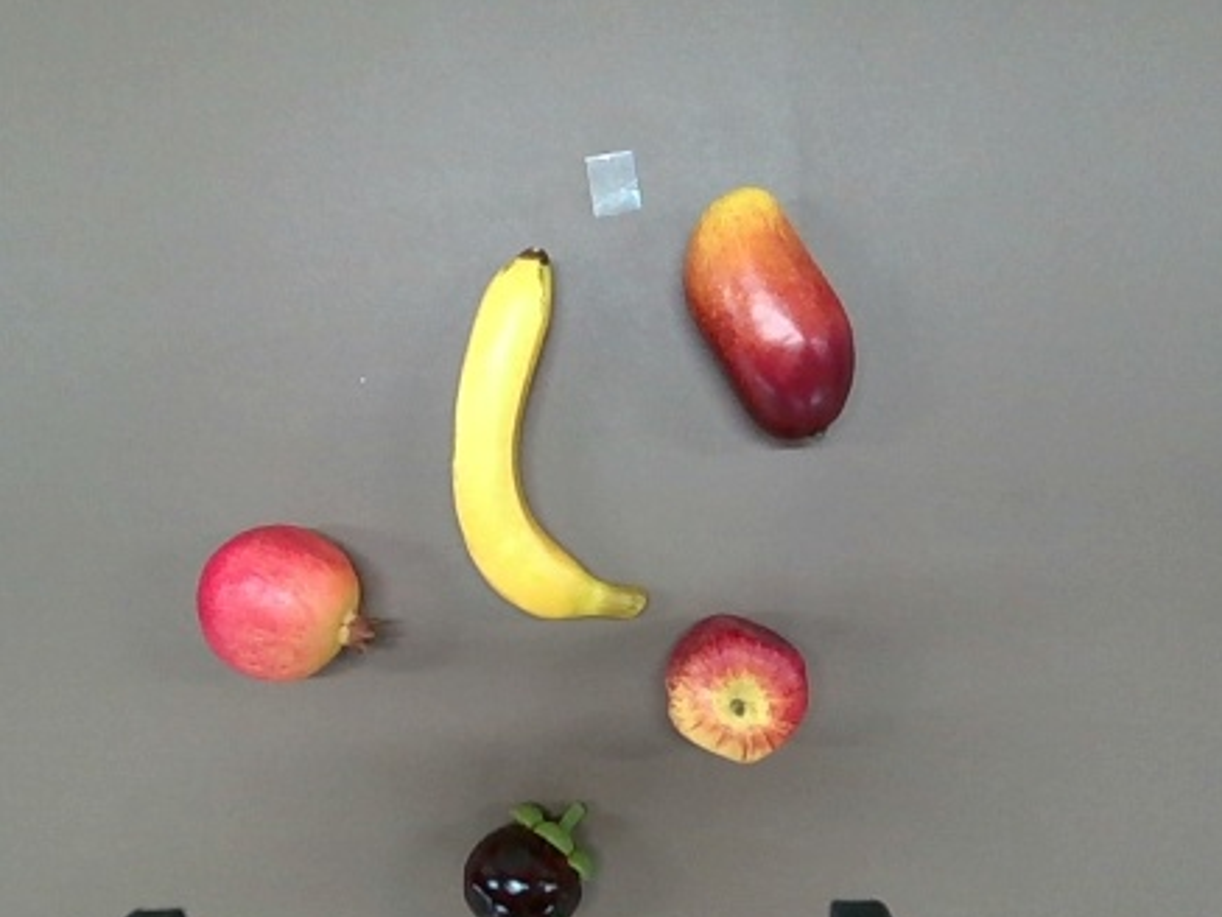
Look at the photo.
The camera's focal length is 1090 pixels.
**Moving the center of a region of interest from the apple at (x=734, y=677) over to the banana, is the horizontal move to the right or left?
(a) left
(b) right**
a

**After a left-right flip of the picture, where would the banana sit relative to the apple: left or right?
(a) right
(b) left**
a

